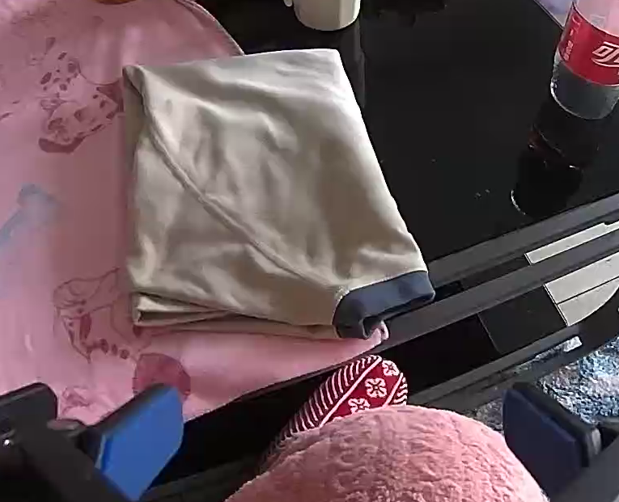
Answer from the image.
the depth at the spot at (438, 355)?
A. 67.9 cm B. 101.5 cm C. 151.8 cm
A. 67.9 cm
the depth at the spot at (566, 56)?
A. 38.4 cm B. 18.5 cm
A. 38.4 cm
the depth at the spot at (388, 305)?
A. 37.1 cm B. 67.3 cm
A. 37.1 cm
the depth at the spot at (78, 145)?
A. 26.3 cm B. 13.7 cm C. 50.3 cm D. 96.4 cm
C. 50.3 cm
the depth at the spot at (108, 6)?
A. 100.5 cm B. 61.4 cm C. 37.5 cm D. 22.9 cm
B. 61.4 cm
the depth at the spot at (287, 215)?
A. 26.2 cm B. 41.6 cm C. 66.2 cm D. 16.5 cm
B. 41.6 cm
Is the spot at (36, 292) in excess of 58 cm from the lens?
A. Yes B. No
B. No
